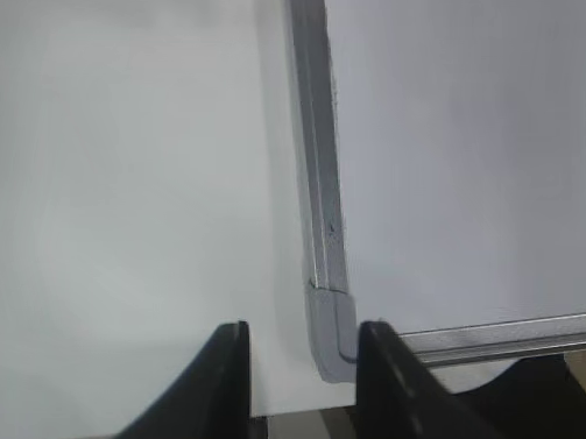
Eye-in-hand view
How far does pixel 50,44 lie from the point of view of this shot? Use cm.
About 30.4cm.
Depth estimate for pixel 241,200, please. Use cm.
About 31.9cm.
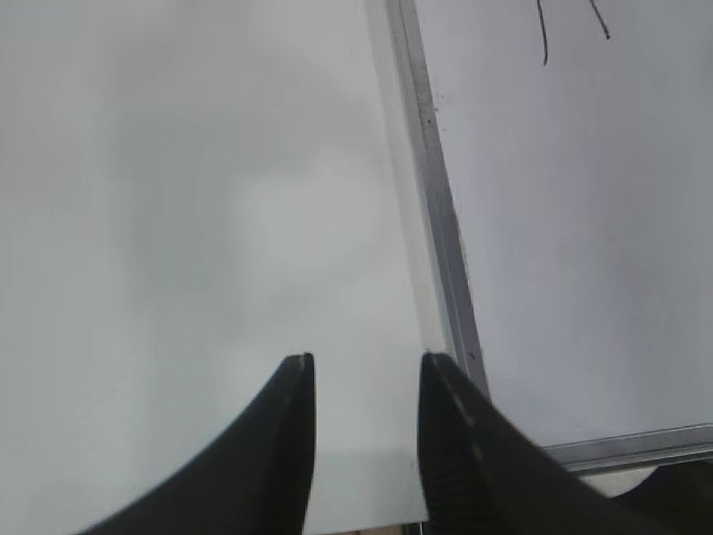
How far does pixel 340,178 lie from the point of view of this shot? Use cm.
About 40.7cm.
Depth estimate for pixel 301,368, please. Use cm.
About 10.6cm.
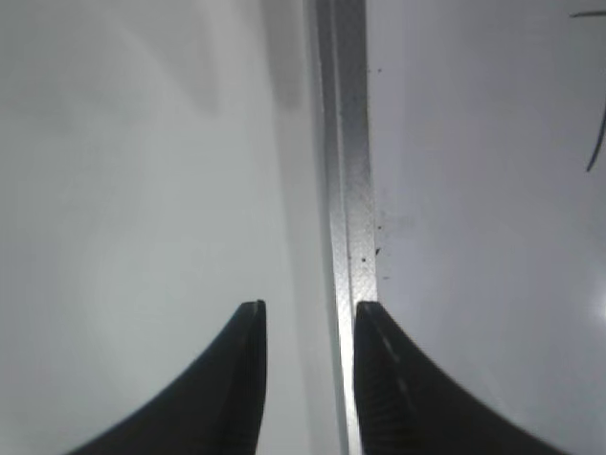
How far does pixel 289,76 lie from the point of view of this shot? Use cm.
About 18.3cm.
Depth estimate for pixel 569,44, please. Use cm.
About 17.3cm.
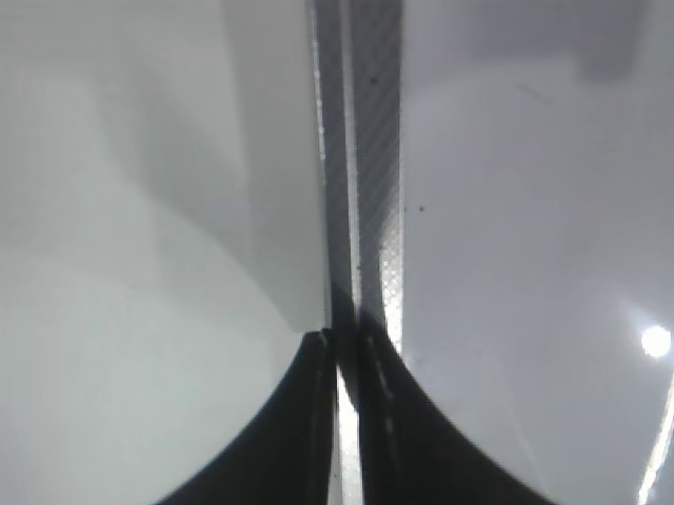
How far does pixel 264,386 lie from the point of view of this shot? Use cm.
About 16.5cm.
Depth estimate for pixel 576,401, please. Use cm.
About 16.7cm.
